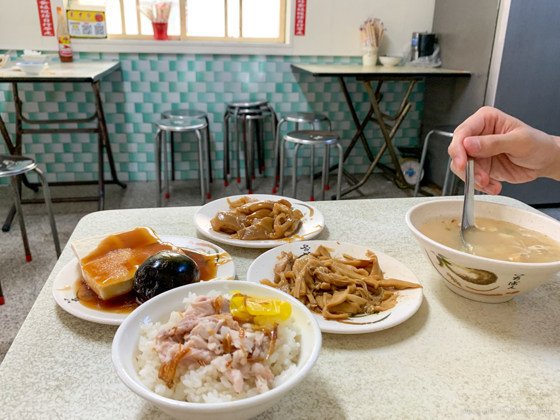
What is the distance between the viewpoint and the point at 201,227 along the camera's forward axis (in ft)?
3.62

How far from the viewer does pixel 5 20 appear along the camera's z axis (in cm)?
346

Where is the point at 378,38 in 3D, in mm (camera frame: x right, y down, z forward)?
(840, -1459, 3801)

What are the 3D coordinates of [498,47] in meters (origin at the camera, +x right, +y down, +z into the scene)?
(1.51, -1.12, 3.08)

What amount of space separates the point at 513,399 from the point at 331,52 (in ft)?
12.0

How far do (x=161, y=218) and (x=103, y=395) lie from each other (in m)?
0.65

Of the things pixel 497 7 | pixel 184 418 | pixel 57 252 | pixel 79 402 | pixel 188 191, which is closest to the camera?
pixel 184 418

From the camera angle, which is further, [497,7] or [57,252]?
[497,7]

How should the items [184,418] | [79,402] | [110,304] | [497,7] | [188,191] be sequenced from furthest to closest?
1. [188,191]
2. [497,7]
3. [110,304]
4. [79,402]
5. [184,418]

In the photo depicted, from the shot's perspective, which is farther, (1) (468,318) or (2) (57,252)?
(2) (57,252)

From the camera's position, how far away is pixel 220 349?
555 millimetres

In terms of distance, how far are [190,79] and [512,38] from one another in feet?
8.06

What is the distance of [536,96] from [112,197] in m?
3.27

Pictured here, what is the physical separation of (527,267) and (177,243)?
0.69 m

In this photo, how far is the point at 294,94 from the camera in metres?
3.98

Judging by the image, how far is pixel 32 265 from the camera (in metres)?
2.50

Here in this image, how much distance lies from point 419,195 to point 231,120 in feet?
5.69

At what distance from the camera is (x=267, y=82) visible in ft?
12.8

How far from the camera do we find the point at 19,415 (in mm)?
567

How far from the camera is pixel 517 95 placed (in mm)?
3133

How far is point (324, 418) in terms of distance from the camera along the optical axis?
0.58 m

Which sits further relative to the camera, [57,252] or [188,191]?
[188,191]

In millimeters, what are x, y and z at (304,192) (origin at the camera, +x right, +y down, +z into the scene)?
(209, -151, 3834)
